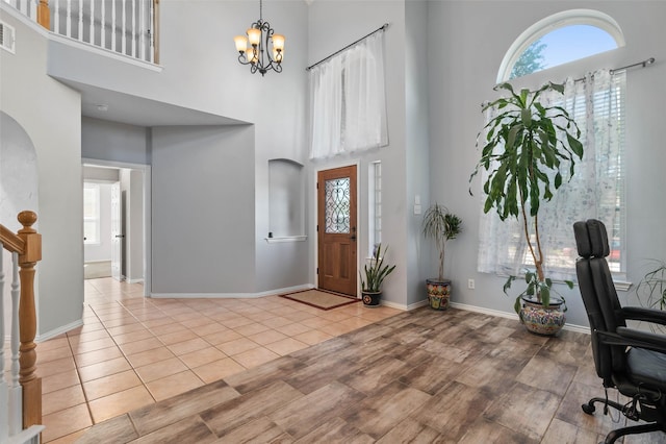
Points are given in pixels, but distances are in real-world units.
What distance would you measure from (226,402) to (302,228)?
12.3 feet

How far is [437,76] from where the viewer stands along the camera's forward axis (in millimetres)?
4473

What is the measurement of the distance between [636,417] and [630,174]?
2.50 meters

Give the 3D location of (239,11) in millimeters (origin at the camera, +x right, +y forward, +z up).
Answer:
(-1417, 4770, 3191)

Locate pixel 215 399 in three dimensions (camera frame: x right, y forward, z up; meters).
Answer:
(-0.80, 2.13, -1.21)

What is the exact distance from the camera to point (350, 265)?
5.01 meters

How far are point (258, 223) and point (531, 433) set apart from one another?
13.6ft

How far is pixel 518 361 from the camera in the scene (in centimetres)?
271

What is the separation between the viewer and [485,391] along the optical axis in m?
2.23

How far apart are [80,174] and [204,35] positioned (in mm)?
2481

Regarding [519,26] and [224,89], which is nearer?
[519,26]

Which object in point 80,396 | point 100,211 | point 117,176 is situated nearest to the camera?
point 80,396

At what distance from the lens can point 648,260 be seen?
2971 mm

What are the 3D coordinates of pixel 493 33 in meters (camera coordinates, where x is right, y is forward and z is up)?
(2.04, 3.98, 2.38)

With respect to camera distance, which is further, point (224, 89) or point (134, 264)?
point (134, 264)

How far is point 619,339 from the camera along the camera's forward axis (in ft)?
5.04

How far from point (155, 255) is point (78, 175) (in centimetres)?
170

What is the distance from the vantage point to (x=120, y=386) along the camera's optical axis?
232 centimetres

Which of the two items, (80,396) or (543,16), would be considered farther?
(543,16)

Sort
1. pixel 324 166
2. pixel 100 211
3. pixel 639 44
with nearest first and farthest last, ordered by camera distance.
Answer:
pixel 639 44
pixel 324 166
pixel 100 211

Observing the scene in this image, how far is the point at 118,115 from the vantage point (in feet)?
14.6

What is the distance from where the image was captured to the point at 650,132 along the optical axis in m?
2.96

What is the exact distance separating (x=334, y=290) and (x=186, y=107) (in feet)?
11.5
